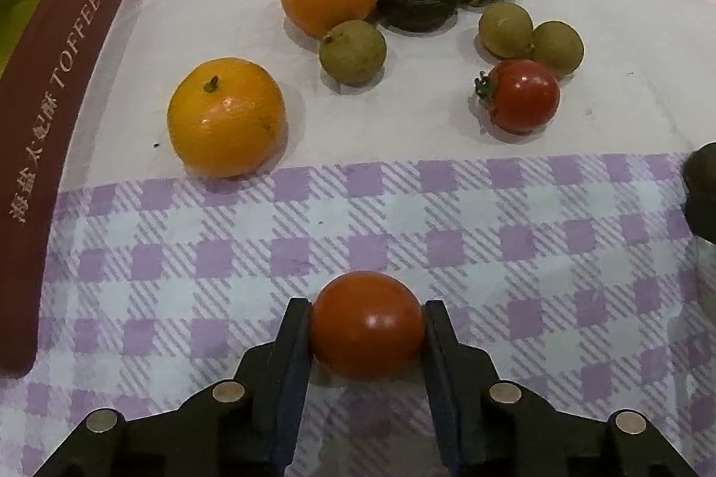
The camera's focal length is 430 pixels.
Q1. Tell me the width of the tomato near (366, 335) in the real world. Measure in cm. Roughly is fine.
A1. 3 centimetres

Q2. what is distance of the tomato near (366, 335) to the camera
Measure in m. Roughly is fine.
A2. 0.10 metres

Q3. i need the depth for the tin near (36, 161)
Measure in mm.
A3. 132 millimetres

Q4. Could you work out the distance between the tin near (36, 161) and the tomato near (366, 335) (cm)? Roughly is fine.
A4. 14 centimetres

